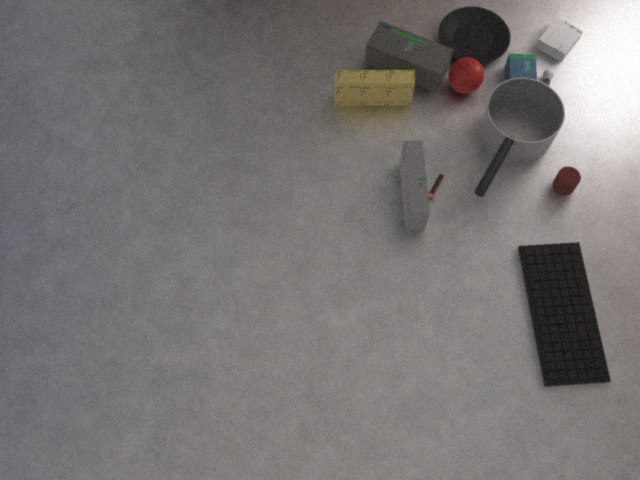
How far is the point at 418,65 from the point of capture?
171.1cm

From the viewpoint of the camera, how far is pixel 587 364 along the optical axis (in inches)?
58.26

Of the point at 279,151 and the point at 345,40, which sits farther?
the point at 345,40

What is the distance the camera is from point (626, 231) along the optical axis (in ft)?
5.308

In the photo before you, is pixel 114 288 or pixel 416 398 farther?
pixel 114 288

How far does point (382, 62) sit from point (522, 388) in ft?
2.654

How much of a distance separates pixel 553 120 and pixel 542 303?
0.440 meters

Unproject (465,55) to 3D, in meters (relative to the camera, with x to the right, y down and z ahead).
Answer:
(0.351, -0.445, 1.802)

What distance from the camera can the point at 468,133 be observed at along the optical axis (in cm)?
172.0

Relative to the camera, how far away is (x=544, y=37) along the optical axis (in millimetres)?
1796

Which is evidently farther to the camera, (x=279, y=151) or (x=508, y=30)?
(x=508, y=30)

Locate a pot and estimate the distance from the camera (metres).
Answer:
[520, 120], 1.729 metres

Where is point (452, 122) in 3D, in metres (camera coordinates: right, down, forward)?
(0.307, -0.273, 1.732)

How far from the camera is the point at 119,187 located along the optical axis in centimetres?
166.2

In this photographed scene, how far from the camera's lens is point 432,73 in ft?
5.613

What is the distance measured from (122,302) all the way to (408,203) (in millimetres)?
629

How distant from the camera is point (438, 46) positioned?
173.2 centimetres

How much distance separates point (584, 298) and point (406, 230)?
1.284 ft
